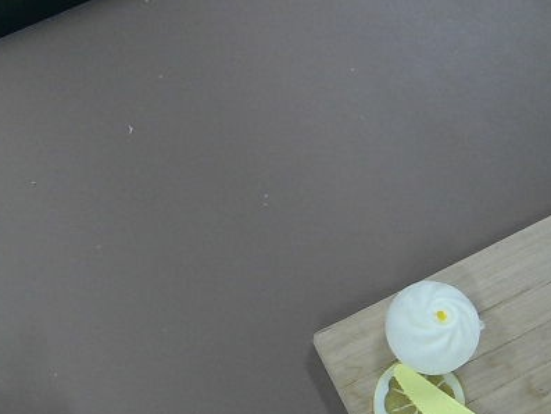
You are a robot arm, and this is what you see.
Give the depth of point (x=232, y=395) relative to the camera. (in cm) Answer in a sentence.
The camera sees point (x=232, y=395) at a depth of 42.6 cm.
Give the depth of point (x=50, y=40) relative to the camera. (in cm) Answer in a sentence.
The camera sees point (x=50, y=40) at a depth of 55.3 cm.
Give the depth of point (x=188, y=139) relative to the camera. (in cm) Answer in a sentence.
The camera sees point (x=188, y=139) at a depth of 50.8 cm.
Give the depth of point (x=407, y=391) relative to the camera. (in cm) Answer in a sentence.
The camera sees point (x=407, y=391) at a depth of 39.9 cm.
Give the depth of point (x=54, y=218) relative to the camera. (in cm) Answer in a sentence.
The camera sees point (x=54, y=218) at a depth of 48.7 cm.
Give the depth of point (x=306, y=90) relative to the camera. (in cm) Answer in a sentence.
The camera sees point (x=306, y=90) at a depth of 51.9 cm.
